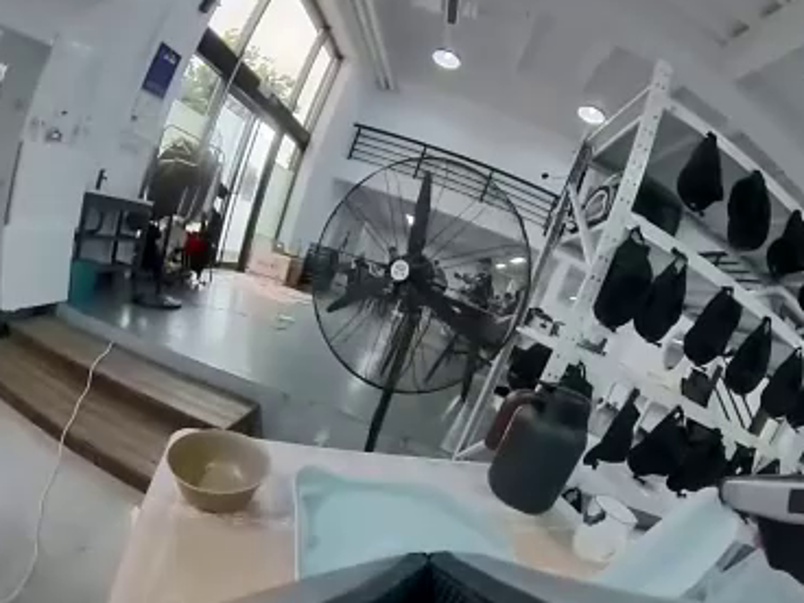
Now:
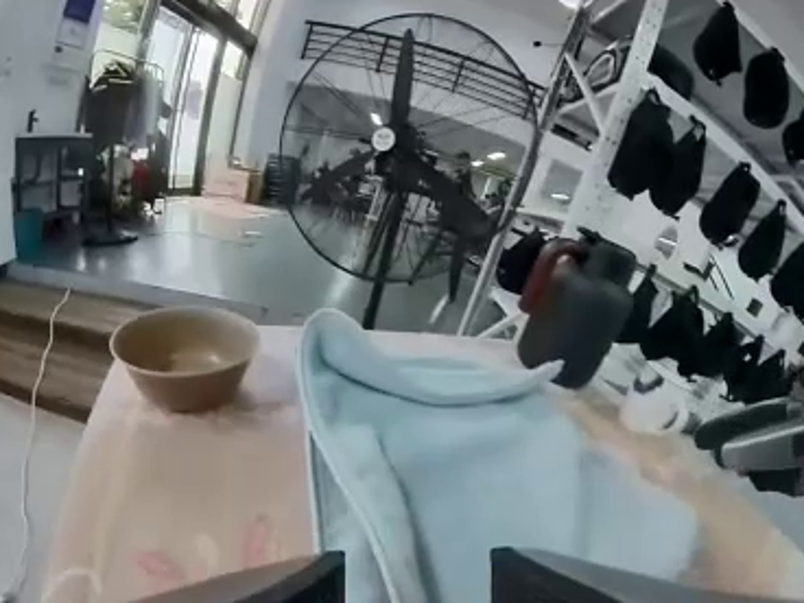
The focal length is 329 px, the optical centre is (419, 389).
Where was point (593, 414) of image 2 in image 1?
[547, 539]
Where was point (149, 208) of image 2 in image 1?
[195, 278]
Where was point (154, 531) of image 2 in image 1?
[183, 592]
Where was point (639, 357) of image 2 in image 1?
[627, 473]
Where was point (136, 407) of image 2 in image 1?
[176, 502]
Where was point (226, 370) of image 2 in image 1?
[243, 491]
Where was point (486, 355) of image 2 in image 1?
[460, 480]
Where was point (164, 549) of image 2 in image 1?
out of view
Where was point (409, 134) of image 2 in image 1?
[422, 266]
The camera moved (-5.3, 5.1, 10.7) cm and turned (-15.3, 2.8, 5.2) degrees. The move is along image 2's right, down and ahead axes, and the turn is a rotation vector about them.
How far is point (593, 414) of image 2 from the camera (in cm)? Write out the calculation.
Match in image 1: (547, 539)
Lens distortion: too large to triangulate
Estimated depth ≈ 43.9 cm
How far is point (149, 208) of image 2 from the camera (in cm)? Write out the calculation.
Match in image 1: (195, 278)
Lens distortion: too large to triangulate
Estimated depth ≈ 261.7 cm
